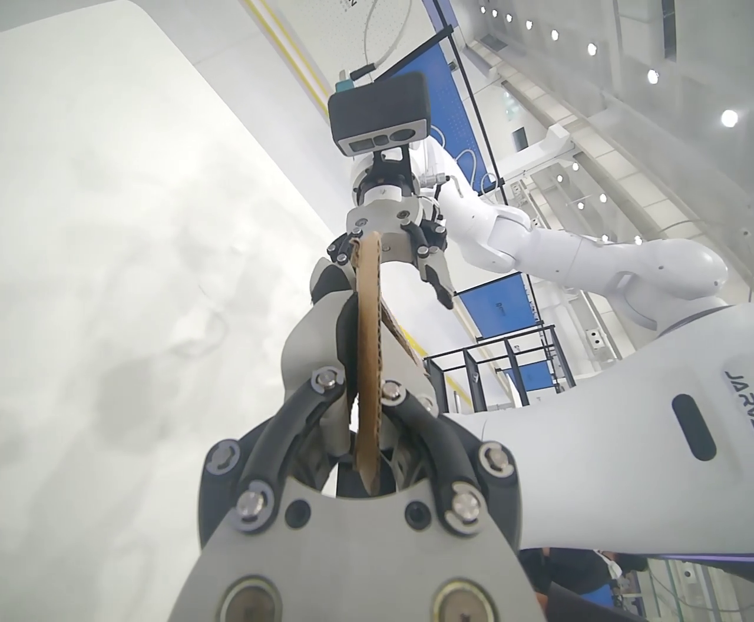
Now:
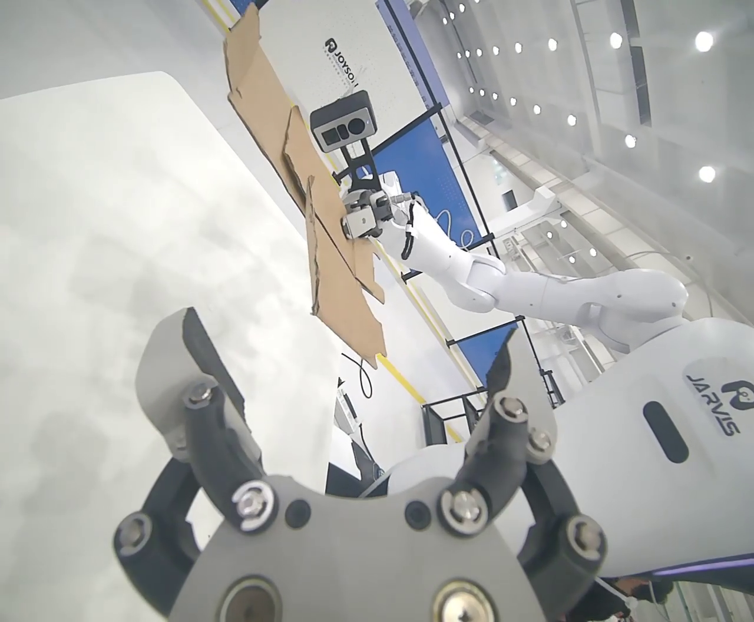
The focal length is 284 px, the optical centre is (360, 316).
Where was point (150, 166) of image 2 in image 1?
[119, 126]
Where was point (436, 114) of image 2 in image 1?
[446, 38]
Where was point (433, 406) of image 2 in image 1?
[434, 359]
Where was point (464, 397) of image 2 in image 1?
[465, 350]
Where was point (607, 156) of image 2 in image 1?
[626, 93]
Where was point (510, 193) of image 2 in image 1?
[521, 131]
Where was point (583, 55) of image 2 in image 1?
out of view
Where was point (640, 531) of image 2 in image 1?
[654, 519]
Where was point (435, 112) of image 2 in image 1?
[445, 36]
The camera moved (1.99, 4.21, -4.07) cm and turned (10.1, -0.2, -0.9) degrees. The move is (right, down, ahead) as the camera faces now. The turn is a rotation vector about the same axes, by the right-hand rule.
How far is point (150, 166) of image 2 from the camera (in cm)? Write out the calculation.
Match in image 1: (119, 126)
Lens distortion: too large to triangulate
Estimated depth ~ 37.1 cm
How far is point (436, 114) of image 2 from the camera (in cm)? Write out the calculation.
Match in image 1: (446, 38)
Lens distortion: too large to triangulate
Estimated depth ~ 250.6 cm
